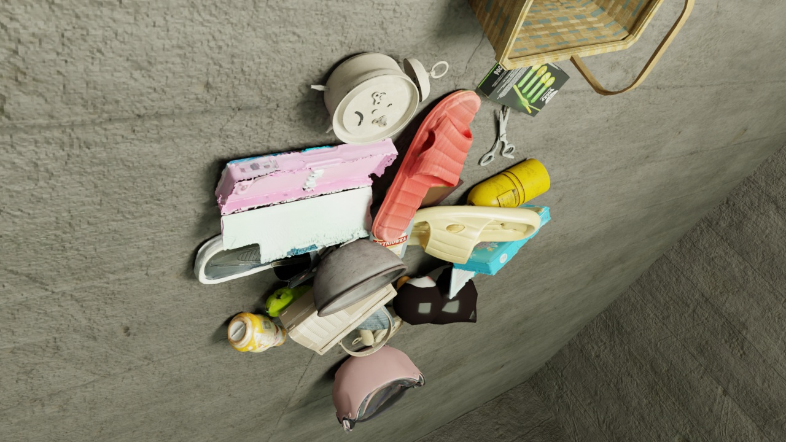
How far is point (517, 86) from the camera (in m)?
0.814
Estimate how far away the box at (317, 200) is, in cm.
72.5
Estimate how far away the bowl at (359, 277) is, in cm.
80.8
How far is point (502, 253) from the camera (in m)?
1.076
